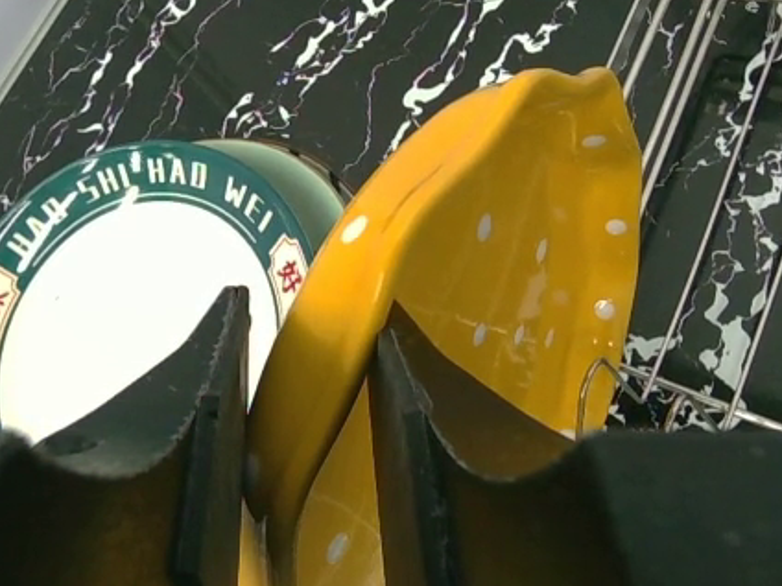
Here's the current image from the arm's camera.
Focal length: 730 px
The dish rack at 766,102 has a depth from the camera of 34 cm.
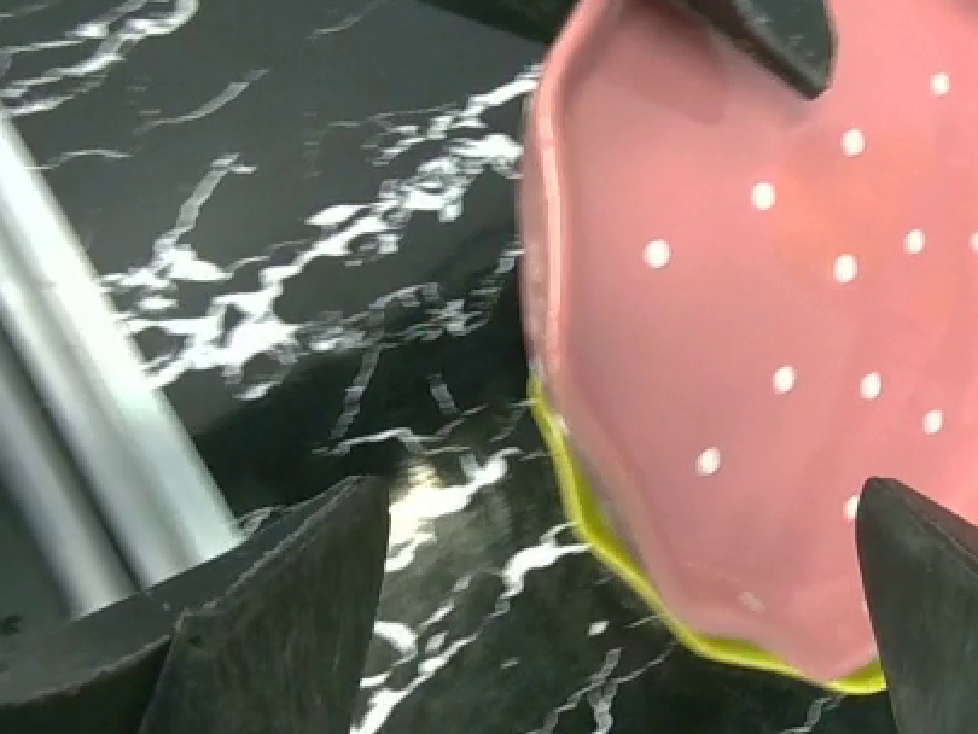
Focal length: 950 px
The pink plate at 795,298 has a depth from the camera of 22 cm.
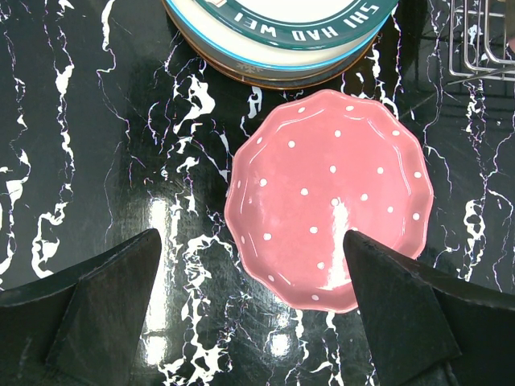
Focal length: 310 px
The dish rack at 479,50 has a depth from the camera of 34 cm.
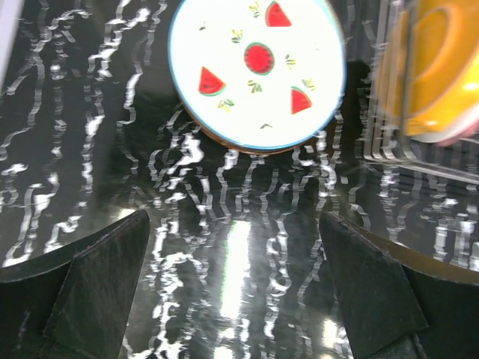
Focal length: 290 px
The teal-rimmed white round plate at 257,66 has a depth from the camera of 34 cm.
